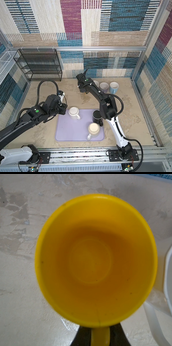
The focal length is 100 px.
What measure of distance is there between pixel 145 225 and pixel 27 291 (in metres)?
0.194

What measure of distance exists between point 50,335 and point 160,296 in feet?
0.595

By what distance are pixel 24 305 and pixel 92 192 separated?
0.728 ft

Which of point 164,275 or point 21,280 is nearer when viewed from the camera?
point 164,275

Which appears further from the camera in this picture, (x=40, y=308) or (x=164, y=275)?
(x=40, y=308)

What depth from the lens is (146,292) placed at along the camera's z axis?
59 millimetres

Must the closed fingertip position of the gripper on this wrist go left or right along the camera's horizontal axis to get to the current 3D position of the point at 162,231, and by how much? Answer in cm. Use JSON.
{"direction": "right", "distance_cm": 14.4}

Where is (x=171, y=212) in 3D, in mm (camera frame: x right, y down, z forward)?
(179, -94, 178)

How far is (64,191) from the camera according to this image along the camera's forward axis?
187 millimetres

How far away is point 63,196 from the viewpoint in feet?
0.610

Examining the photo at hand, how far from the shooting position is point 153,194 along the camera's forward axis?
18.2 centimetres

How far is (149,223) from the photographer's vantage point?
17.8cm

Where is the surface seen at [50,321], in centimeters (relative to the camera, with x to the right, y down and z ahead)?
(-5.8, 9.6, 17.5)

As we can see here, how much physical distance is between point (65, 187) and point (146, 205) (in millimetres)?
162

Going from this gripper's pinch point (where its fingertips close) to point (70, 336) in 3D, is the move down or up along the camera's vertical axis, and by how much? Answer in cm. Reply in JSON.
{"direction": "down", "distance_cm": 7.3}

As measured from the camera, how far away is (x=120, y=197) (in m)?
0.183

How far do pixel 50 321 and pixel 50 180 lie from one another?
0.771ft

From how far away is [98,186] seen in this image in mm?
185

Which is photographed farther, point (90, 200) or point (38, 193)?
point (38, 193)

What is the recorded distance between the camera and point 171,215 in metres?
0.178

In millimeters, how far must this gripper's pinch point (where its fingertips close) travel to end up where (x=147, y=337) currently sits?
152

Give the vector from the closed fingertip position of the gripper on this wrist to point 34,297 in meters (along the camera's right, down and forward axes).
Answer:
(-0.097, 0.009, 0.084)

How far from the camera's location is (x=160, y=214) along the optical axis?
0.586 ft

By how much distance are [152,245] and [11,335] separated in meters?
0.234

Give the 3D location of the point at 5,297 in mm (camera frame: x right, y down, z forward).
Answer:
(-128, 57, 179)
